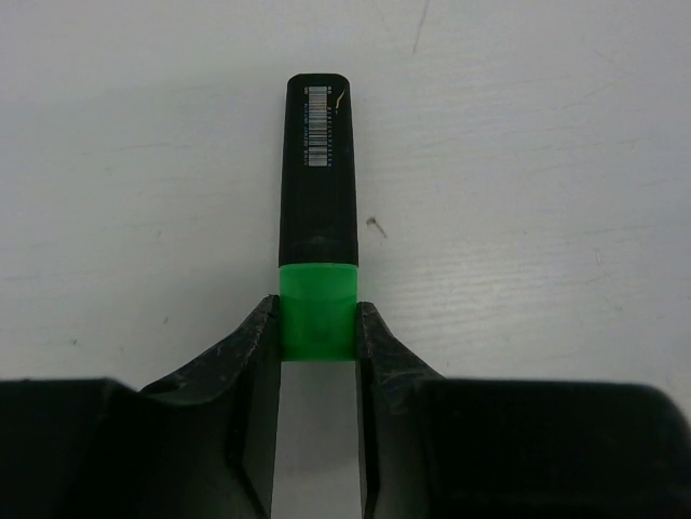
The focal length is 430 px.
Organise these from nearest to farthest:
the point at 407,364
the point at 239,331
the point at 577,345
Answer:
the point at 407,364 < the point at 239,331 < the point at 577,345

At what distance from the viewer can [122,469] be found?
0.04 meters

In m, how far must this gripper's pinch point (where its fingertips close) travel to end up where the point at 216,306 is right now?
0.04

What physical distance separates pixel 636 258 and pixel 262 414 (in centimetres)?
15.1

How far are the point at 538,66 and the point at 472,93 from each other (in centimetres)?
2.9

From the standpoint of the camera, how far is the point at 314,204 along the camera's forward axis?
0.480 ft

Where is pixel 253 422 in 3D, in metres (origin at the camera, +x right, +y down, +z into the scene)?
(-0.017, 0.032, 0.085)

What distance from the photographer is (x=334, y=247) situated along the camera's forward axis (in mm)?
142

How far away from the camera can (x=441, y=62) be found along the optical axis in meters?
0.17

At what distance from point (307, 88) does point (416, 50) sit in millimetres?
51

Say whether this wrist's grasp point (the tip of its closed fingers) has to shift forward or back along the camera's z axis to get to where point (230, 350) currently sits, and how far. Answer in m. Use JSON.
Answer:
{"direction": "back", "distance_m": 0.052}

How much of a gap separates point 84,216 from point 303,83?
0.337 feet

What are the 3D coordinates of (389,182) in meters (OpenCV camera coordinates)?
(0.020, -0.032, 0.167)

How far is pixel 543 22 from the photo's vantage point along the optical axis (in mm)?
173

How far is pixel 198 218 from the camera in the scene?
0.17 m

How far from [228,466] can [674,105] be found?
0.20 metres

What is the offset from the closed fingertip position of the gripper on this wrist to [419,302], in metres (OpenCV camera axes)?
(0.037, -0.002, 0.013)

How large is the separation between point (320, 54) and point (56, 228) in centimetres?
12.9

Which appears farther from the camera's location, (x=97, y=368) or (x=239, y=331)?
(x=97, y=368)

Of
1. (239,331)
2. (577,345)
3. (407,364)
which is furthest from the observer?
(577,345)

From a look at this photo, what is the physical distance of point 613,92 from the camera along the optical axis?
0.17 meters

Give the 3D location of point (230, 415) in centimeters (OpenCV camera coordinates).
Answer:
(-1.7, 2.5, 6.9)

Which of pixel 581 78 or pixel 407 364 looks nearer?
pixel 407 364

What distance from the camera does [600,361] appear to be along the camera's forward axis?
0.517ft

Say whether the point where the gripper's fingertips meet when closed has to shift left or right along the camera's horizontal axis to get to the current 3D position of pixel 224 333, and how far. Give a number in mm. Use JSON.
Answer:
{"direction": "left", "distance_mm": 38}

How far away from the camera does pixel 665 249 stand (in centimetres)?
16.1
